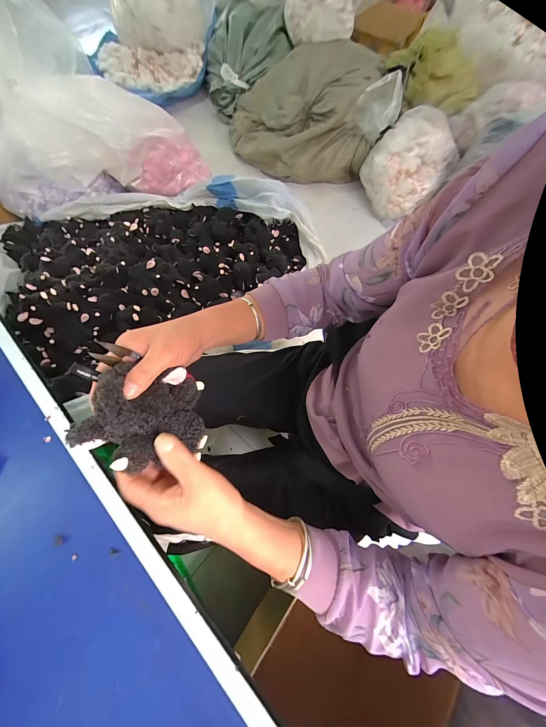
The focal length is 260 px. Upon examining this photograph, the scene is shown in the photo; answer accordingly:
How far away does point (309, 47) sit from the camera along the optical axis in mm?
1307

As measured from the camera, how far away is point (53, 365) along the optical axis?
2.789 ft

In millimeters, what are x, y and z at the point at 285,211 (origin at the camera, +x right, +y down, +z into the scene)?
(46, -542, 942)

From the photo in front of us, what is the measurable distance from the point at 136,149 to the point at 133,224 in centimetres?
27.8

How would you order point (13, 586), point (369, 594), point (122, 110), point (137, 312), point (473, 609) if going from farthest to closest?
1. point (122, 110)
2. point (137, 312)
3. point (13, 586)
4. point (369, 594)
5. point (473, 609)

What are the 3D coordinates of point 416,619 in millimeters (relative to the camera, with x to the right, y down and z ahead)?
(141, 252, 260)

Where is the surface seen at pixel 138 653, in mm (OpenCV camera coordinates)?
(-143, 309, 281)

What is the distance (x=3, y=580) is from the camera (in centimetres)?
30.6

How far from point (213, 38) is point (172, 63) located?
38.7 centimetres

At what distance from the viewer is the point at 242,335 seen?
1.199 ft

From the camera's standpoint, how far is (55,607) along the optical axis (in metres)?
0.30

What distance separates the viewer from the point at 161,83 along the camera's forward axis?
158.4cm

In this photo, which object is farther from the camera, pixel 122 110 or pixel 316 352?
pixel 122 110

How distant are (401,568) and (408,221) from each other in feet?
1.25

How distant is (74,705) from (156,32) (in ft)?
7.64

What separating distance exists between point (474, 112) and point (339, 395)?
4.829 feet

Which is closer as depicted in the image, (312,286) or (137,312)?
(312,286)

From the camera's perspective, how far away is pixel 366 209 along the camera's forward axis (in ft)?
4.08

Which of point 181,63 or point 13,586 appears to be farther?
point 181,63

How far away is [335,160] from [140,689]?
1724 millimetres

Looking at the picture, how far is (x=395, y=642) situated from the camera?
0.854 ft

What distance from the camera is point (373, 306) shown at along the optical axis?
1.220 feet

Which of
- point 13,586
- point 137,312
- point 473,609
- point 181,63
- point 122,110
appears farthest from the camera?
point 181,63
